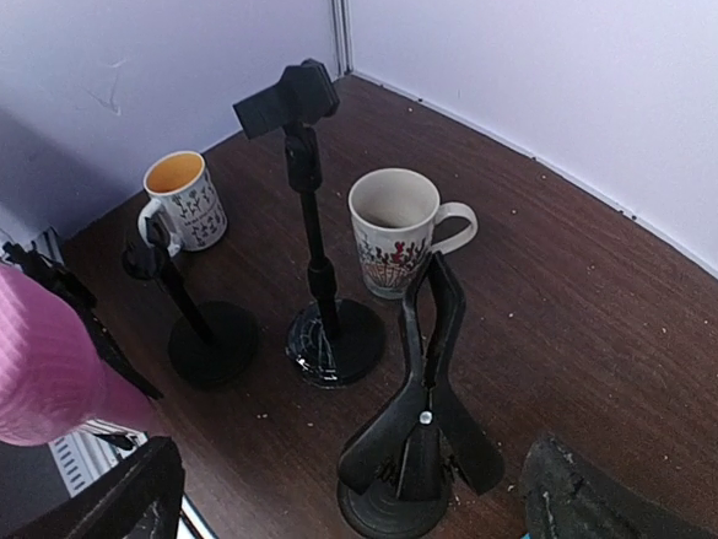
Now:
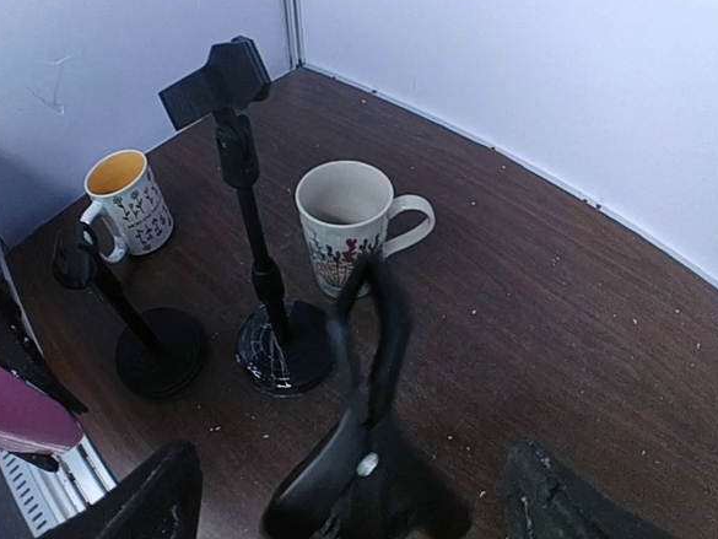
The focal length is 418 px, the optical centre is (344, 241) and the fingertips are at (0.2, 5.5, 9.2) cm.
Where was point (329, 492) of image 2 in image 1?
[395, 438]
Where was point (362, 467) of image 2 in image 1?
[423, 418]
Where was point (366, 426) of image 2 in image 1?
[426, 387]
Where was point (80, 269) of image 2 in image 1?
[147, 262]
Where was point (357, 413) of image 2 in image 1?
[420, 375]
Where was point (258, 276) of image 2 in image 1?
[313, 273]
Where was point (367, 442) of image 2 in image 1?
[426, 400]
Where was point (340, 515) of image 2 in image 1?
[399, 459]
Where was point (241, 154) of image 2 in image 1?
[307, 162]
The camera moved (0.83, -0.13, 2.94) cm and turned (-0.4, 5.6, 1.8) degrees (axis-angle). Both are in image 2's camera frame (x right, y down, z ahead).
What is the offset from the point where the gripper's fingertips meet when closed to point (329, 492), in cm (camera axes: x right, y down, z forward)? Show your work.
In image 1: (395, 438)
Lens distortion: too large to triangulate
Depth ≈ 8.5 cm
Right of the camera ≈ -0.4 cm
Down from the camera ≈ 5.9 cm
Offset = (right, down, depth) − fingertips = (-0.4, 5.9, 8.5) − (0.2, 5.5, 9.2) = (-0.6, 0.4, -0.7) cm
If I closed now, would that point be between the fingertips? yes
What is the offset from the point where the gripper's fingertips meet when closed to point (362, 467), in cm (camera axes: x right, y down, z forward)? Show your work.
In image 1: (423, 418)
Lens distortion: too large to triangulate
Depth ≈ 8.7 cm
Right of the camera ≈ 0.4 cm
Down from the camera ≈ 5.2 cm
Offset = (right, down, depth) − fingertips = (0.4, 5.2, 8.7) − (0.2, 5.5, 9.2) = (0.2, -0.3, -0.5) cm
If I closed now, would that point be between the fingertips? yes
